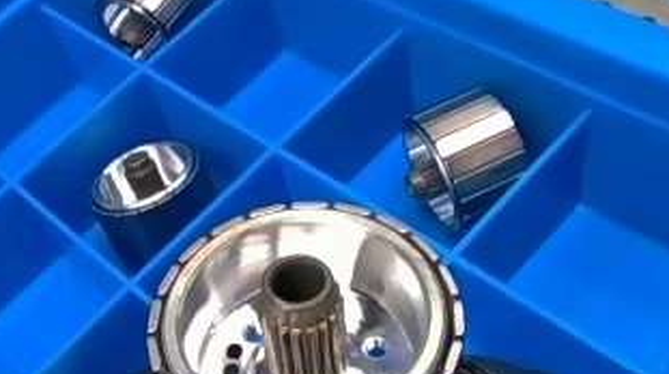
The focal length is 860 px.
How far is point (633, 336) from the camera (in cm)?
21.3
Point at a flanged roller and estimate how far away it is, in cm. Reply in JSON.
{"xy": [304, 340], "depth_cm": 9.6}
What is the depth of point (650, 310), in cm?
21.7
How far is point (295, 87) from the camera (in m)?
0.29
